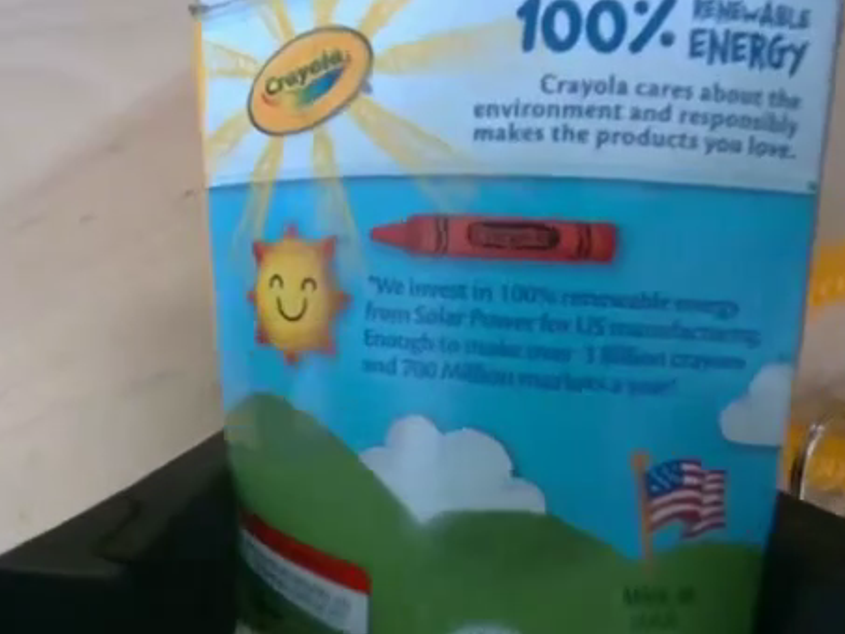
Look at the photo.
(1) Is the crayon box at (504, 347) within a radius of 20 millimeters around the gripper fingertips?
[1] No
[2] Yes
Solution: 1
